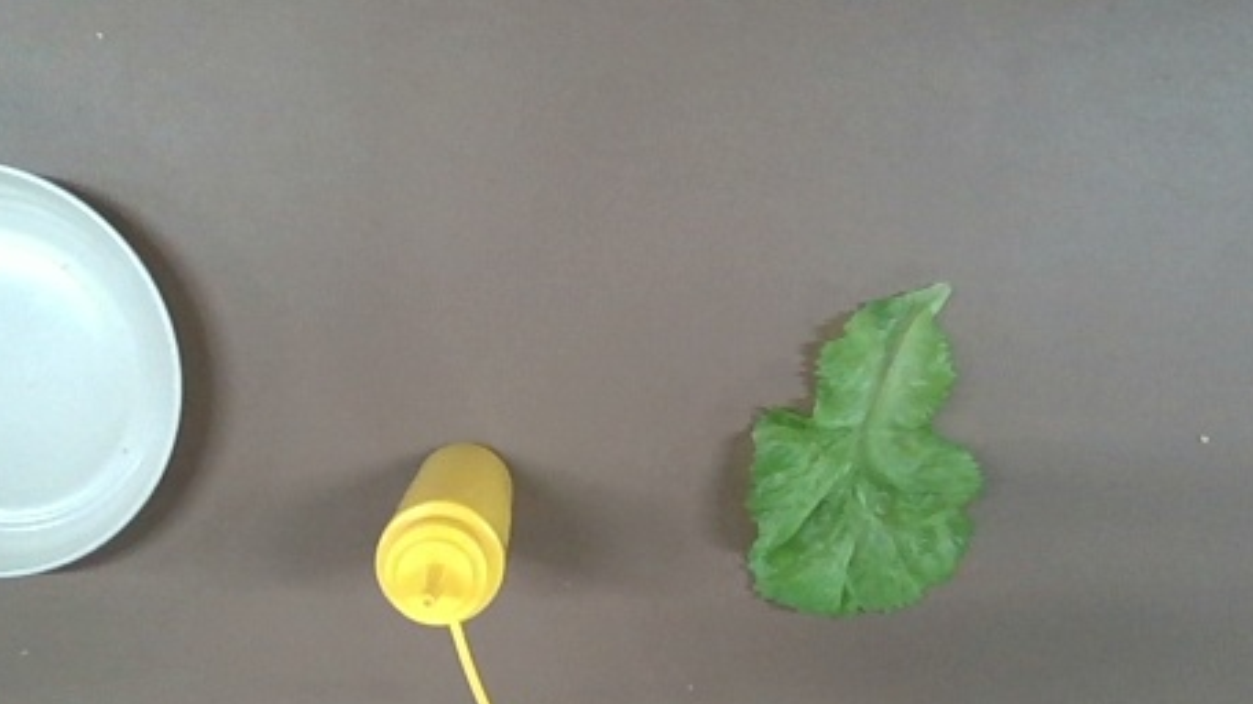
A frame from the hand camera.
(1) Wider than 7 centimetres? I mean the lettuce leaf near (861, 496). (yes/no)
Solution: yes
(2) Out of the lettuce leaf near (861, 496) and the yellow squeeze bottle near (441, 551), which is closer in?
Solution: For the lettuce leaf near (861, 496) versus the yellow squeeze bottle near (441, 551), closer to the camera is the yellow squeeze bottle.
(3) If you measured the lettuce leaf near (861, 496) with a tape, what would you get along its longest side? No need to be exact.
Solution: A ruler laid along the lettuce leaf near (861, 496) would read about 15 centimetres.
